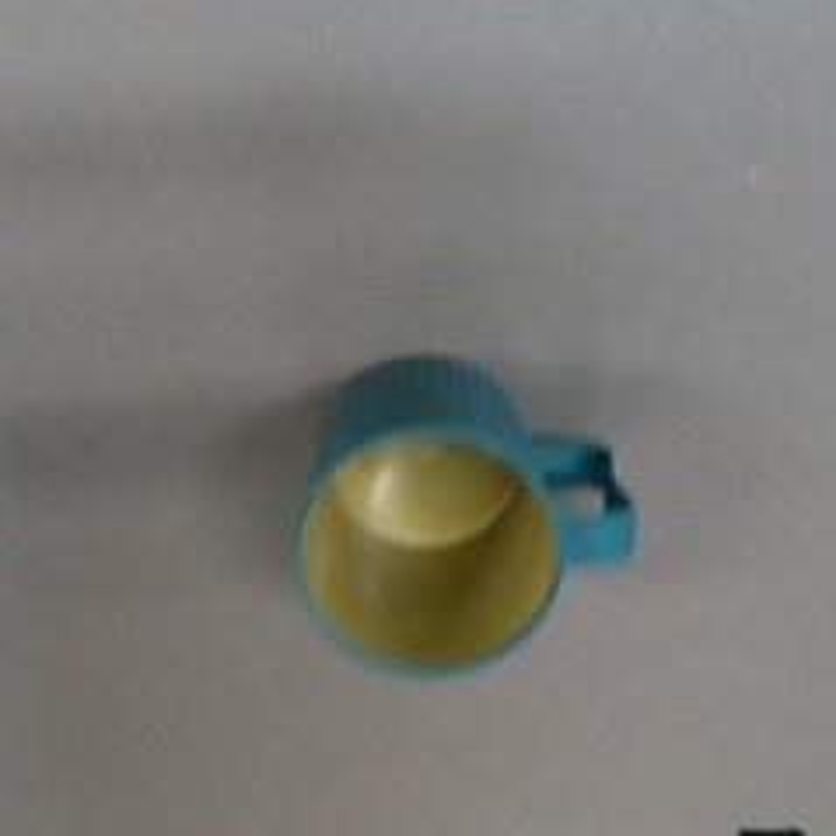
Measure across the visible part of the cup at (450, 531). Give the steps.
Actual span ≈ 8.7 cm
Opposite edges: (322, 451), (553, 596)
Apparent span = √((553 - 322)² + (596 - 451)²) = 273 px
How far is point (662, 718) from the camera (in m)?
0.528
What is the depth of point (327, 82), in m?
0.466
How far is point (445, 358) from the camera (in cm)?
48.9
